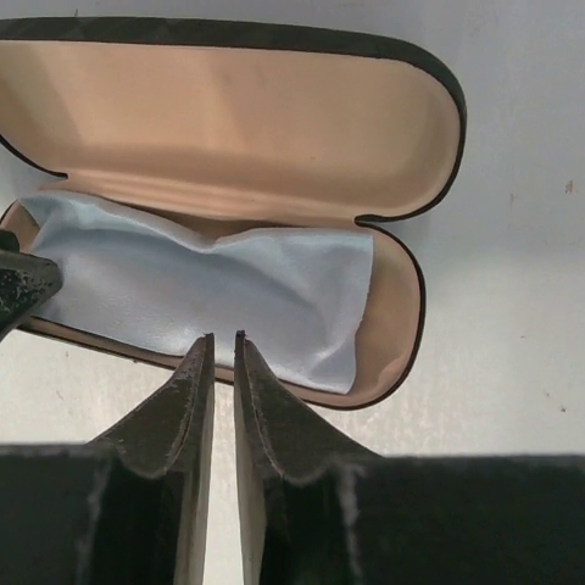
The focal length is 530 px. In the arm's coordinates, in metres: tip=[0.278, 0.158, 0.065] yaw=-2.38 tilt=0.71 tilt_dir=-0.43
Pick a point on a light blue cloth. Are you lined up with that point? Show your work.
Light blue cloth: at (165, 285)
Spot straight below the gripper: (251, 322)
Offset right in the picture ≈ -0.032 m
Offset up in the picture ≈ 0.010 m
Picture right, in the arm's axes = (cos(yaw), sin(yaw)) = (cos(-2.38), sin(-2.38)) = (-0.724, -0.690)
Picture up, in the arm's axes = (-sin(yaw), cos(yaw)) = (0.690, -0.724)
Move = offset right × picture right + offset up × picture up = -0.032 × (-0.724, -0.690) + 0.010 × (0.690, -0.724) = (0.030, 0.015) m
New position = tip + move = (0.278, 0.158) + (0.030, 0.015) = (0.308, 0.173) m
Length of the move = √(0.030² + 0.015²) = 0.034 m
Lined up (within 0.02 m)? 0.034 ≥ 0.02, so no
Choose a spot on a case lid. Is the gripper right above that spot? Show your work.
Case lid: at (207, 118)
Spot straight below the gripper: (251, 322)
Offset right in the picture ≈ -0.016 m
Offset up in the picture ≈ 0.066 m
Picture right, in the arm's axes = (cos(yaw), sin(yaw)) = (cos(-2.38), sin(-2.38)) = (-0.724, -0.690)
Picture up, in the arm's axes = (-sin(yaw), cos(yaw)) = (0.690, -0.724)
Move = offset right × picture right + offset up × picture up = -0.016 × (-0.724, -0.690) + 0.066 × (0.690, -0.724) = (0.057, -0.037) m
New position = tip + move = (0.278, 0.158) + (0.057, -0.037) = (0.335, 0.121) m
Length of the move = √(0.057² + (-0.037)²) = 0.068 m
Lined up (within 0.02 m)? 0.068 ≥ 0.02, so no
